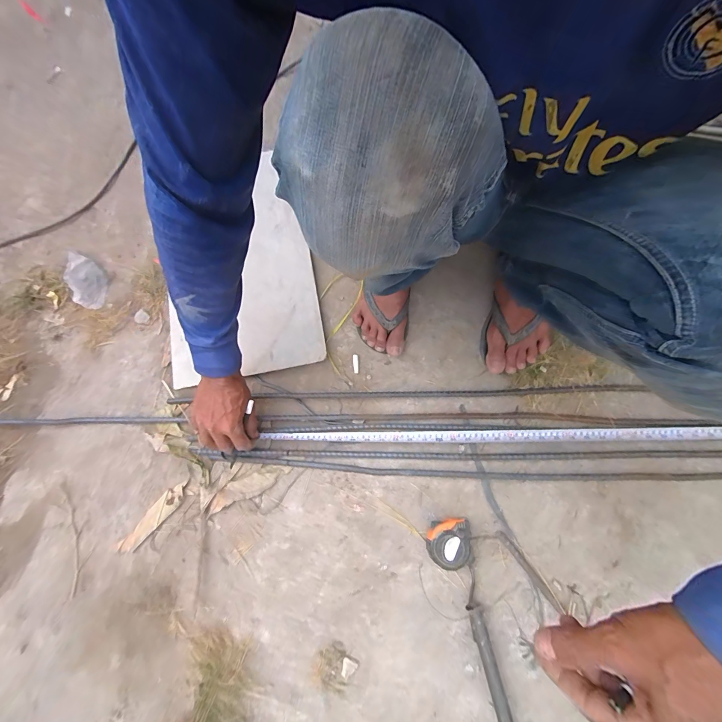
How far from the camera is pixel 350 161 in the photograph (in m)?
0.161

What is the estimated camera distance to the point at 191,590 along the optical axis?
487 mm

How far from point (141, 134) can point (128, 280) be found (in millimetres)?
517

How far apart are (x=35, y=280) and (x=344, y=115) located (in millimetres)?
888

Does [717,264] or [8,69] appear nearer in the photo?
[717,264]

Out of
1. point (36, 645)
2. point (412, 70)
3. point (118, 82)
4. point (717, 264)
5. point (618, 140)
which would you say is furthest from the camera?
point (118, 82)

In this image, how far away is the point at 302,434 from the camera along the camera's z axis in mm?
559

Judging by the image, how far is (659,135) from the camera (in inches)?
9.25

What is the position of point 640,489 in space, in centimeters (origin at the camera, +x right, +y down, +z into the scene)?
(45.9, 21.1, 51.6)

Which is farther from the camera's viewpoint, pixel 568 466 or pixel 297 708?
pixel 568 466

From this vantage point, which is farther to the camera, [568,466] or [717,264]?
[568,466]

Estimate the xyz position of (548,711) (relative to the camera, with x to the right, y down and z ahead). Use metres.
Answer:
(0.255, 0.477, 0.429)

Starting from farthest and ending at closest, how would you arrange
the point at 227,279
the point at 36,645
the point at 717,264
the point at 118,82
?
1. the point at 118,82
2. the point at 36,645
3. the point at 227,279
4. the point at 717,264

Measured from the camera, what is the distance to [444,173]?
0.518 feet

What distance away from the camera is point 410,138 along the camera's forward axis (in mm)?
147

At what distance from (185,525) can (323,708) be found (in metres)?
0.330

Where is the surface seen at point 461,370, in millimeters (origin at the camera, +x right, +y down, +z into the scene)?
(184, 18, 577)

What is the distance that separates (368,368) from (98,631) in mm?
586

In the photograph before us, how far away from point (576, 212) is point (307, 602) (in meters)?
0.613

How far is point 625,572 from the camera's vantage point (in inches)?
18.84

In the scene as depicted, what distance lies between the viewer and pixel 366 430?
1.830 feet

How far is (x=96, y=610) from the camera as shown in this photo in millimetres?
484

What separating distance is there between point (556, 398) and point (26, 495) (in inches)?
37.29
